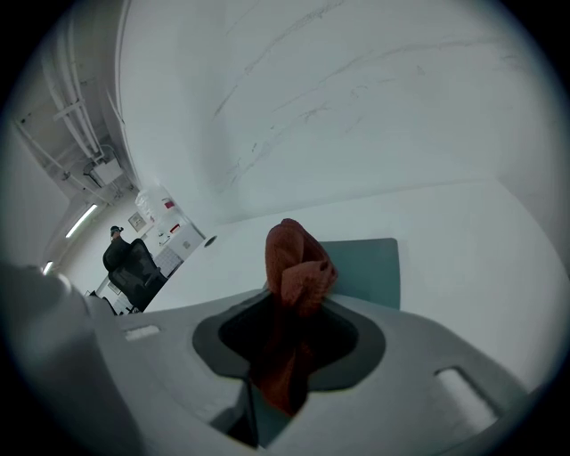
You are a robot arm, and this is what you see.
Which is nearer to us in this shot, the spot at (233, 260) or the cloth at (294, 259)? I'd say the cloth at (294, 259).
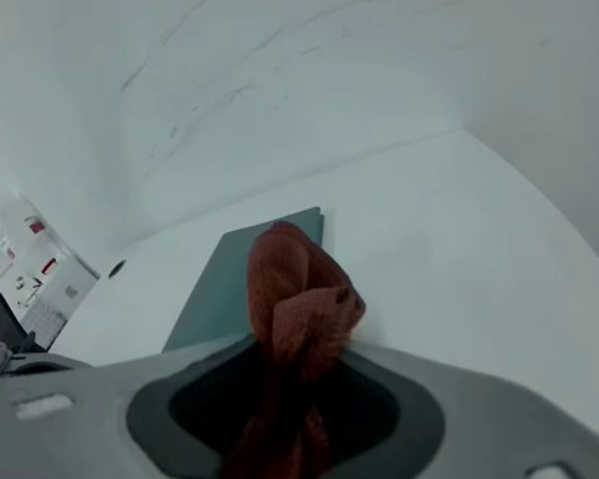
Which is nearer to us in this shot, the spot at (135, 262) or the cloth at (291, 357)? I'd say the cloth at (291, 357).
